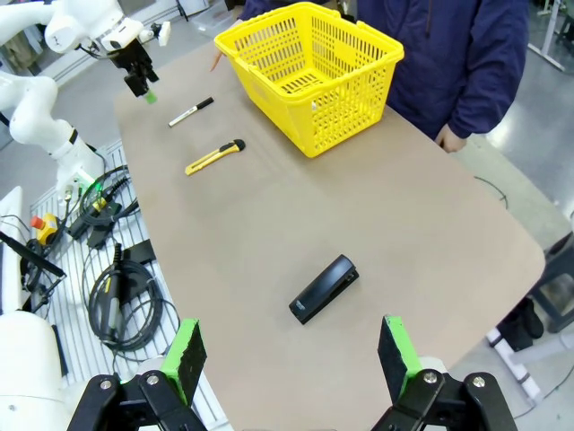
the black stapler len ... 11 centimeters
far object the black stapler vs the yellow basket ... the yellow basket
